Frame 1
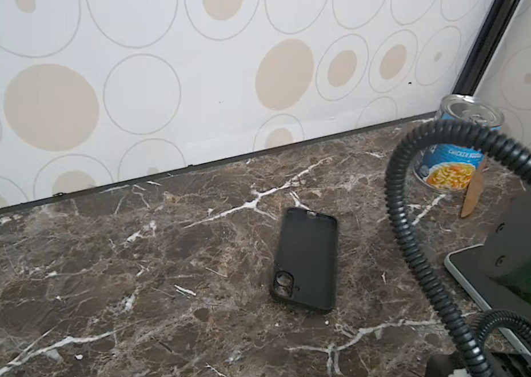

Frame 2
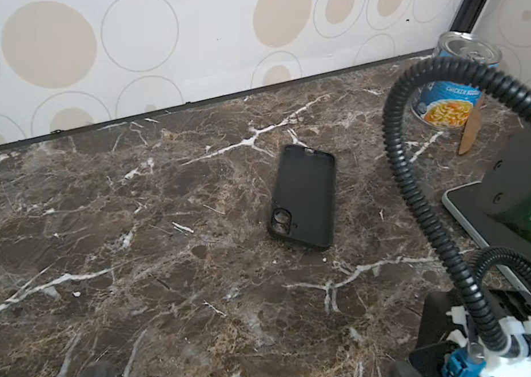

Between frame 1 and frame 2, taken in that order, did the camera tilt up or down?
down
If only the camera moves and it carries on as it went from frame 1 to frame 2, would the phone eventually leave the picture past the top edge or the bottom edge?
the top edge
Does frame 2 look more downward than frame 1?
yes
